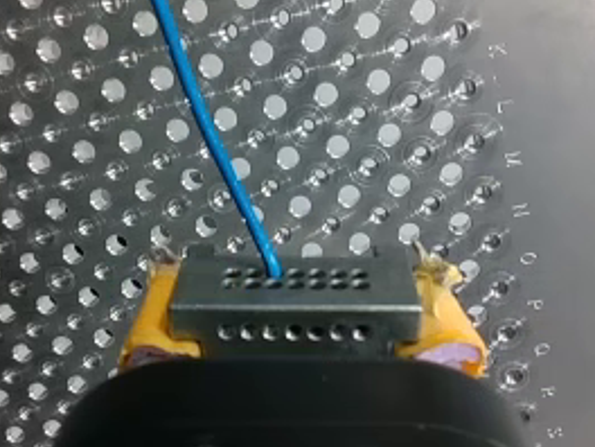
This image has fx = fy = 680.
What's the straight distance from the point at 134,80 over to the point at 246,143?
A) 5.0 cm
B) 10.6 cm
C) 22.8 cm
A
Tell me the distance from the viewpoint to the point at 433,183.
A) 64.0 cm
B) 41.2 cm
C) 26.5 cm
C
Which is closer to the camera if you compare the point at 548,421 and the point at 524,19?
A) the point at 548,421
B) the point at 524,19
B
